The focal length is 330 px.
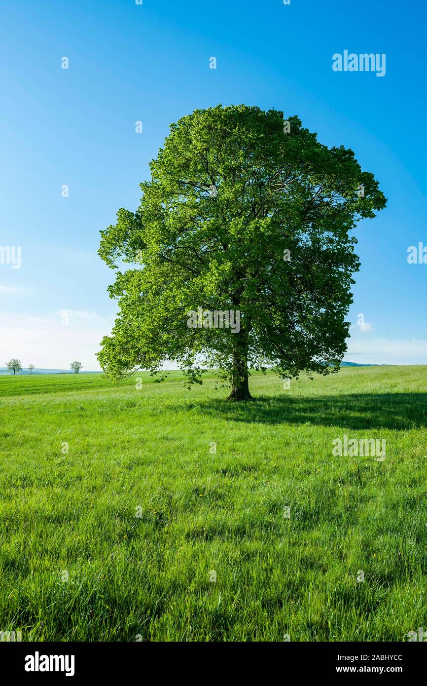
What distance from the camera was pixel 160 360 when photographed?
19.1m

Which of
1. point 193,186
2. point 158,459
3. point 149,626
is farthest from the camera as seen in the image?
point 193,186

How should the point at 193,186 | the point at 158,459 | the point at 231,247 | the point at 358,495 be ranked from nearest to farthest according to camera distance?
1. the point at 358,495
2. the point at 158,459
3. the point at 231,247
4. the point at 193,186

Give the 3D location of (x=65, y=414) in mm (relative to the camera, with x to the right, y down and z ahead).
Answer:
(-8263, 3973, 18641)

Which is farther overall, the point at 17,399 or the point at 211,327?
the point at 17,399

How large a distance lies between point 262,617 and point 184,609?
0.82m

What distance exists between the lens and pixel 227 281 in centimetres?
1705

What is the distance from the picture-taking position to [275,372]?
21312mm

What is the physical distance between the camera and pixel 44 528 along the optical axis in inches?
209

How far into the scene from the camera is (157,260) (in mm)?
19219

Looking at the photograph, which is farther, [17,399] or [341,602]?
[17,399]

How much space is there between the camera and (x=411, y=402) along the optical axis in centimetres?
1806

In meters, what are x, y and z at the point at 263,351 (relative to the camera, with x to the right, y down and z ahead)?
(2.97, 0.51, 19.83)

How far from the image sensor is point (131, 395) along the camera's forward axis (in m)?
29.9

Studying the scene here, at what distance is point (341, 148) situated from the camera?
64.5 ft

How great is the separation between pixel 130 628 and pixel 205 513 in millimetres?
2644

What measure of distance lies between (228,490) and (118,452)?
14.9ft

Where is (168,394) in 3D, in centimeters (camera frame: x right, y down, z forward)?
(-383, 434, 2841)

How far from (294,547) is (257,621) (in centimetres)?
155

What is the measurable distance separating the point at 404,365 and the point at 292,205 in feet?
184

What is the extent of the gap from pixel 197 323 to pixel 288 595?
14.4 metres

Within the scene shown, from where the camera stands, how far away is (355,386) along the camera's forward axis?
29.9 metres

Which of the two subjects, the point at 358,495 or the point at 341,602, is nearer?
the point at 341,602
